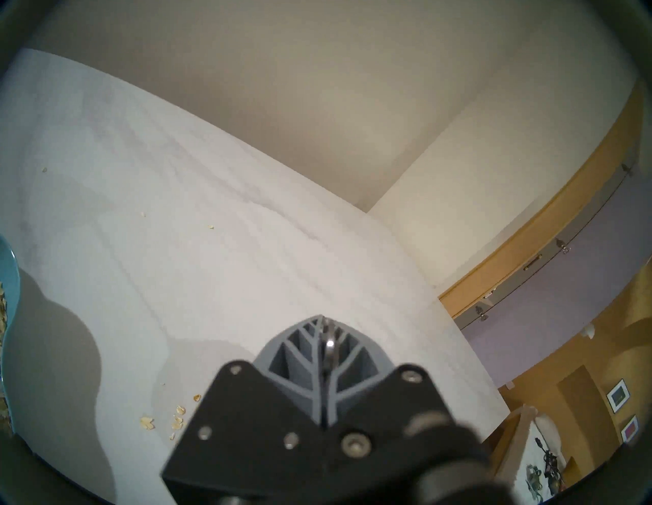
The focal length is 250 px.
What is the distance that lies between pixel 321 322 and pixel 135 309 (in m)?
0.193

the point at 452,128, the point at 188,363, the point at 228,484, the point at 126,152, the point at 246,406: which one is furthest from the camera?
the point at 452,128

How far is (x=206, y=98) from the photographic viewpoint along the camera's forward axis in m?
0.735

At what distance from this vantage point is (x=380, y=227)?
3.496ft

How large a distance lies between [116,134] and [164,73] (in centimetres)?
47.0

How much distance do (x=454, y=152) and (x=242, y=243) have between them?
1.085 metres

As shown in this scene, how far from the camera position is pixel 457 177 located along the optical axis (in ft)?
3.363

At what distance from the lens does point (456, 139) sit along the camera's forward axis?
1.068m

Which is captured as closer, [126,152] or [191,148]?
[126,152]

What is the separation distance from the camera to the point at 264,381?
7.0 cm

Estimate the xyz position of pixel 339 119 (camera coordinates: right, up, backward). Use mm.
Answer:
(58, 528, -939)

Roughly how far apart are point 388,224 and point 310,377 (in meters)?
1.233

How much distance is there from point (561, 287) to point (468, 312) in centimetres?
64.6

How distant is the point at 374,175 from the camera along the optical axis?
1203mm

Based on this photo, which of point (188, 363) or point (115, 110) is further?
point (115, 110)

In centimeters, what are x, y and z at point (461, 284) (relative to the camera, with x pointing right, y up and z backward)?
(62.3, -14.0, -108.7)

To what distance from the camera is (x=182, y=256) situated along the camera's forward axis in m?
0.286

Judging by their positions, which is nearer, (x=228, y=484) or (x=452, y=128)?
(x=228, y=484)

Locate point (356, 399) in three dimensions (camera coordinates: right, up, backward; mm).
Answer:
(9, -42, -69)

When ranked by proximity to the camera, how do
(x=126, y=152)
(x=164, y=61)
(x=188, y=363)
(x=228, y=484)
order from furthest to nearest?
(x=164, y=61) > (x=126, y=152) > (x=188, y=363) > (x=228, y=484)

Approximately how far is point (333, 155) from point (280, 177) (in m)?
0.424

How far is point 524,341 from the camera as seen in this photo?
148.4 cm

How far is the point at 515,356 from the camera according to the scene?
1514 millimetres
